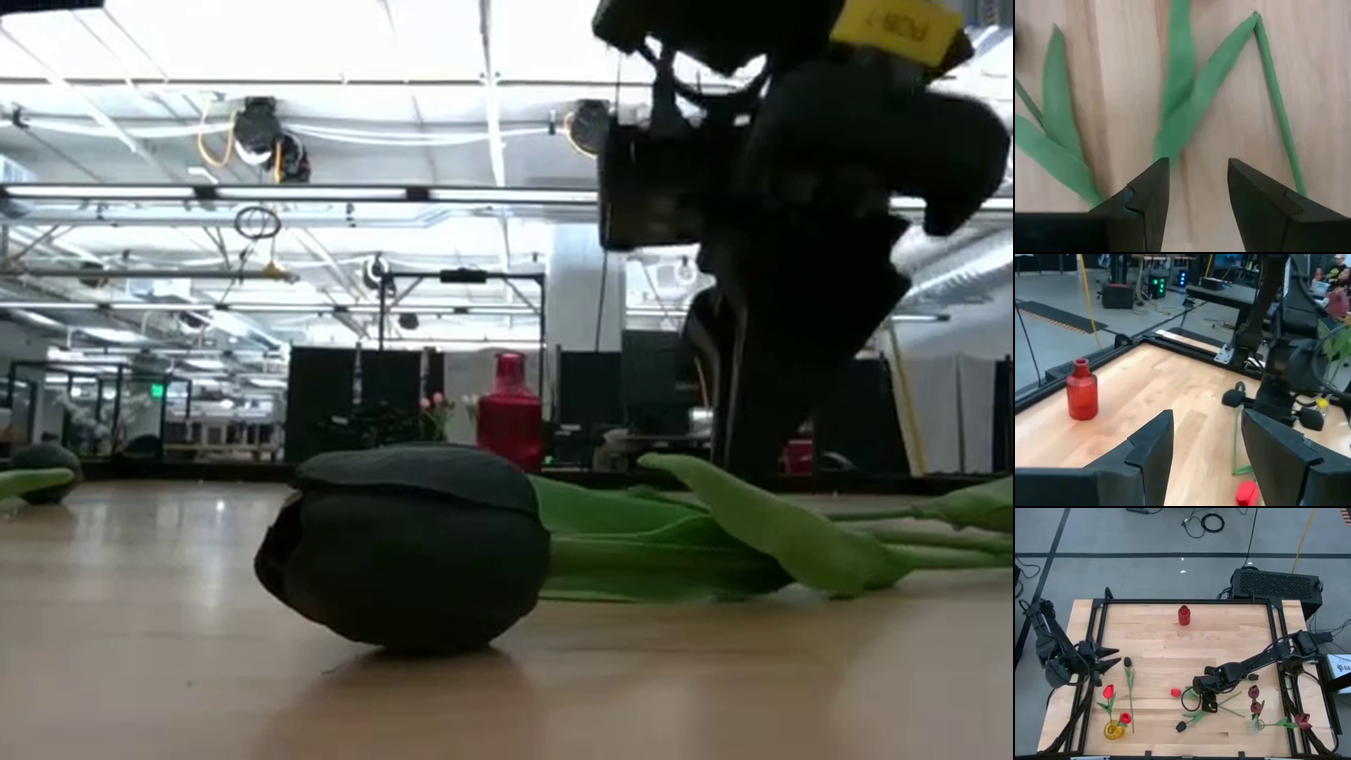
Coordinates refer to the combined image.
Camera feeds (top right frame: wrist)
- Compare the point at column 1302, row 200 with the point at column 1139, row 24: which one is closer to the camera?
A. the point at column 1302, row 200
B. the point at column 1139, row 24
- A.
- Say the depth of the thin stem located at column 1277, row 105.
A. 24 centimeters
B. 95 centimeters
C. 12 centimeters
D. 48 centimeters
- C.
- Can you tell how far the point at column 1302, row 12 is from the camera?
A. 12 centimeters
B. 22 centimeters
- A.
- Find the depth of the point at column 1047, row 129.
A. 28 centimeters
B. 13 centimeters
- B.
